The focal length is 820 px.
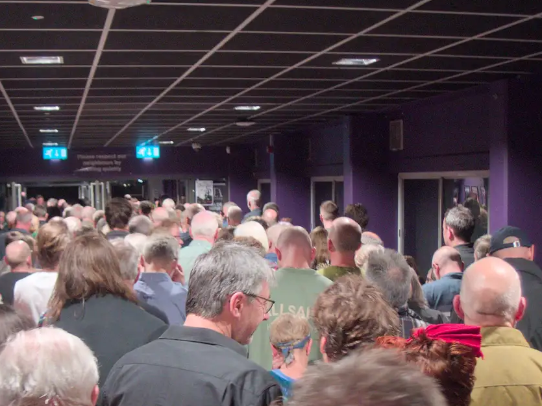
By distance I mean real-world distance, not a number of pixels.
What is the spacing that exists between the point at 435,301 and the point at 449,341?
10.8ft

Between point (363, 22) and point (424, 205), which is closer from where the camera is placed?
point (363, 22)

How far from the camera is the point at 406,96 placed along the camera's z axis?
9.43 metres

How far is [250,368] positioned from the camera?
8.07 feet

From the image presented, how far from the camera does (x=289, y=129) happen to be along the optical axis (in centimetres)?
1450

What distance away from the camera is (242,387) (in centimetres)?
241

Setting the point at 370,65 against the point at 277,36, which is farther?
the point at 370,65

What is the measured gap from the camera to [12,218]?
41.4 ft

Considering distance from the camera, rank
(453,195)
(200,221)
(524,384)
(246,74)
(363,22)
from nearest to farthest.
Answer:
1. (524,384)
2. (363,22)
3. (200,221)
4. (246,74)
5. (453,195)

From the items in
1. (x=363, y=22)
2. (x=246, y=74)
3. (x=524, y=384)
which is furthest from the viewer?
(x=246, y=74)

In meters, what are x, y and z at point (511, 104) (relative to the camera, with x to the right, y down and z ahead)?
(2.20, -0.90, 7.75)

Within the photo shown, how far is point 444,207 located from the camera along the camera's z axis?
10176 millimetres

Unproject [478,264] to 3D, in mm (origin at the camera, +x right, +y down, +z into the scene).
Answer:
(721, 219, 2895)

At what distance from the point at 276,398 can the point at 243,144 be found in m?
17.1

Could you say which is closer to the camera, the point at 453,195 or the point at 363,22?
the point at 363,22

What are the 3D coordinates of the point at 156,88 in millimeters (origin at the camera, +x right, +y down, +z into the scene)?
(-1187, -1174, 8515)

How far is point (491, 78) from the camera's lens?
26.0ft

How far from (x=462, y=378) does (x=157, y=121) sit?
445 inches

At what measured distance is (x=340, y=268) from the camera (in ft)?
16.7

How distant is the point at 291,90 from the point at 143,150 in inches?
434

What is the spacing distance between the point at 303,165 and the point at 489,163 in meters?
6.93

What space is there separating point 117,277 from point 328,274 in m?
1.76

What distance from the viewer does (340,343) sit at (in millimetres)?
2588
